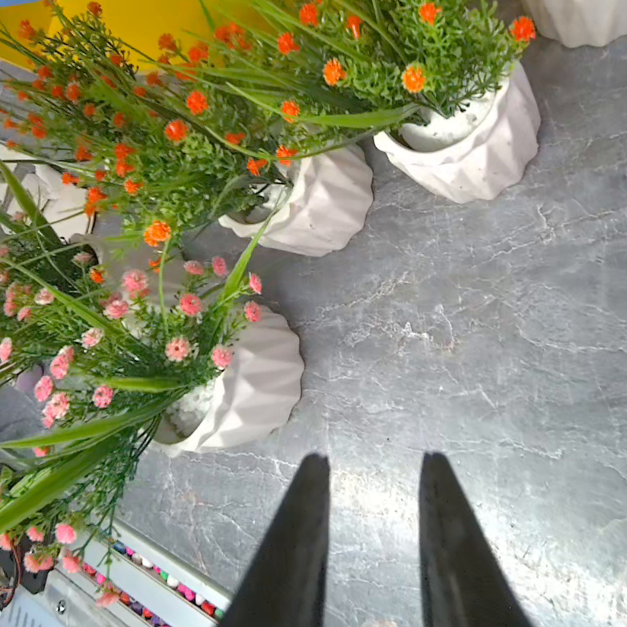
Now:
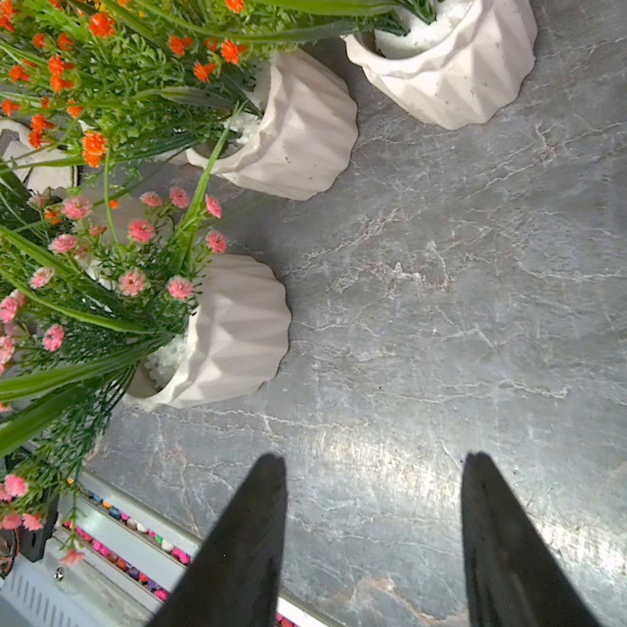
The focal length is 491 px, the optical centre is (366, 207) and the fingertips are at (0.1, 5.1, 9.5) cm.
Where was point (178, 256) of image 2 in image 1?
[220, 323]
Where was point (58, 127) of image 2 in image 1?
[110, 198]
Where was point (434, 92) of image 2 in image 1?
[450, 179]
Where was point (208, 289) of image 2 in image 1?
[236, 347]
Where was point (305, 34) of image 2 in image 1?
[347, 141]
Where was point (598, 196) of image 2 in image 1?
[592, 275]
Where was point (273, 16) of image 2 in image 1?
[324, 133]
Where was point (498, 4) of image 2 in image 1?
[510, 109]
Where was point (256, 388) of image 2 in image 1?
[268, 433]
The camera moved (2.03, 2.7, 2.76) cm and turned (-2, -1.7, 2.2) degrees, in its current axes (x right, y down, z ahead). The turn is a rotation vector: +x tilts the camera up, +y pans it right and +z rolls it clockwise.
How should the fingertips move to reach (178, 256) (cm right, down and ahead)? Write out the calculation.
Match in image 1: (220, 323)
Lens distortion: small
Without the rotation = (220, 323) rotated by (2, 1.7, -2.2) degrees = (241, 309)
Shift in x = 241 - 178 = 63 px
Pixels from centre = 241 - 366 = -125 px
Depth = (focal length · move right - pixels from centre · move ahead) / shift = (491 · 2.03 - (-125) · 2.76) / 63 = (996.73 - (-345)) / 63 = 1341.73 / 63 = 21.3 cm
Right of the camera = (x - centre x) · depth / focal length = (178 - 366) · 21.3 / 491 = -8.2 cm
Down from the camera = (y - centre y) · depth / focal length = (256 - 207) · 21.3 / 491 = 2.1 cm
From the fingertips = (right, down, depth) - fingertips = (-8.2, 2.1, 21.3) - (0.1, 5.1, 9.5) = (-8.3, -3.0, 11.8) cm
Would closing now pinch that exact spot? no
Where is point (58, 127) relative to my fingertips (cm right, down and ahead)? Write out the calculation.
Match in image 1: (110, 198)
Lens distortion: small
Without the rotation = (110, 198) rotated by (2, 1.7, -2.2) degrees = (128, 191)
Shift in x = 128 - 58 = 70 px
Pixels from centre = 128 - 366 = -238 px
Depth = (focal length · move right - pixels from centre · move ahead) / shift = (491 · 2.03 - (-238) · 2.76) / 70 = (996.73 - (-656.88)) / 70 = 1653.61 / 70 = 23.6 cm
Right of the camera ≈ -14.9 cm
Down from the camera ≈ -3.6 cm
From the fingertips = (right, down, depth) - fingertips = (-14.9, -3.6, 23.6) - (0.1, 5.1, 9.5) = (-15.0, -8.7, 14.1) cm
Would closing now pinch that exact spot? no
